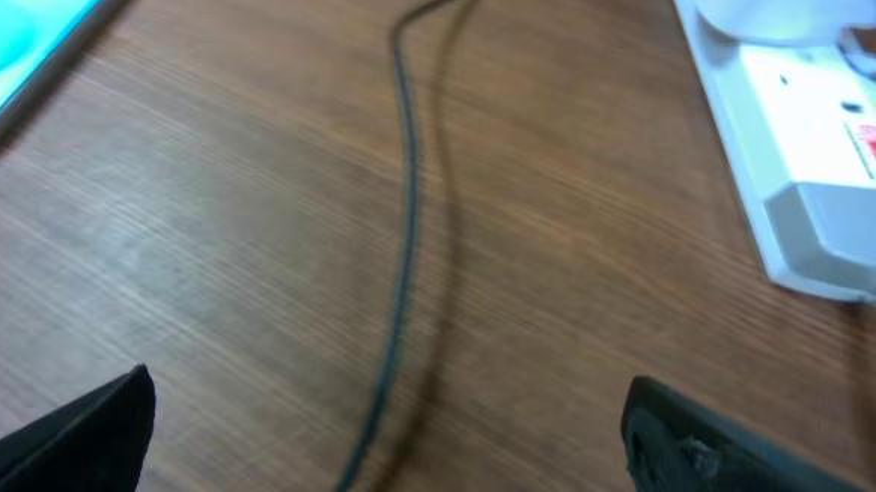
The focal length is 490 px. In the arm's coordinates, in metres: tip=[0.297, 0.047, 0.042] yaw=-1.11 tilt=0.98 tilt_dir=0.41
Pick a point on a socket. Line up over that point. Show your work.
Socket: at (801, 146)
Where the gripper would land: (374, 438)
Error right in the picture ≈ 0.152 m
Error up in the picture ≈ 0.097 m
Picture right, in the arm's axes = (cos(yaw), sin(yaw)) = (cos(-1.11), sin(-1.11)) = (0.445, -0.896)
Picture up, in the arm's axes = (-sin(yaw), cos(yaw)) = (0.896, 0.445)
Move = error right * picture right + error up * picture up = 0.152 * (0.445, -0.896) + 0.097 * (0.896, 0.445) = (0.155, -0.093) m
Goal = tip + move = (0.297, 0.047) + (0.155, -0.093) = (0.452, -0.046) m
Length of the move = sqrt(0.155^2 + (-0.093)^2) = 0.181 m
Lined up to begin with (within 0.02 m)? 0.181 >= 0.02, so no
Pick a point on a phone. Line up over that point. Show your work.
Phone: at (3, 33)
Where the gripper would land: (374, 438)
Error right in the picture ≈ -0.164 m
Error up in the picture ≈ 0.156 m
Picture right, in the arm's axes = (cos(yaw), sin(yaw)) = (cos(-1.11), sin(-1.11)) = (0.445, -0.896)
Picture up, in the arm's axes = (-sin(yaw), cos(yaw)) = (0.896, 0.445)
Move = error right * picture right + error up * picture up = -0.164 * (0.445, -0.896) + 0.156 * (0.896, 0.445) = (0.067, 0.216) m
Goal = tip + move = (0.297, 0.047) + (0.067, 0.216) = (0.364, 0.263) m
Length of the move = sqrt(0.067^2 + 0.216^2) = 0.226 m
Lined up to begin with (within 0.02 m)? 0.226 >= 0.02, so no
